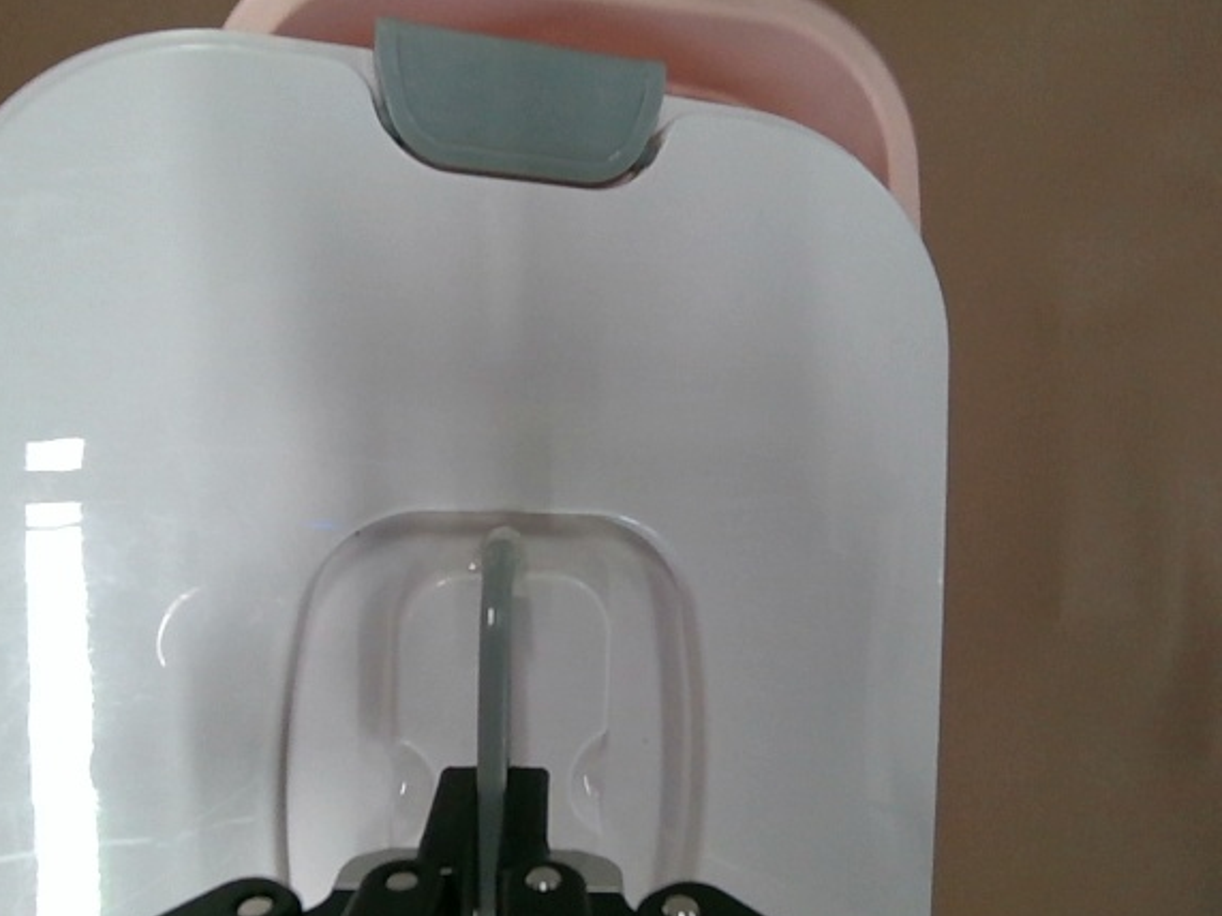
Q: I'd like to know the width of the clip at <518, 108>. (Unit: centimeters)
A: 2.9 centimeters
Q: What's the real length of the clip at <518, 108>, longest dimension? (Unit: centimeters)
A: 6.1 centimeters
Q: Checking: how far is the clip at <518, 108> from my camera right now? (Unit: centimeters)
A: 18.0 centimeters
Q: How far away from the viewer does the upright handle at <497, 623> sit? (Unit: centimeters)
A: 17.5 centimeters
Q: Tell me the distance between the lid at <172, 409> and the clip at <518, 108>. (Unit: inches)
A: 3.9 inches
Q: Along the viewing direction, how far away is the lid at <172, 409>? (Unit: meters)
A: 0.172 meters
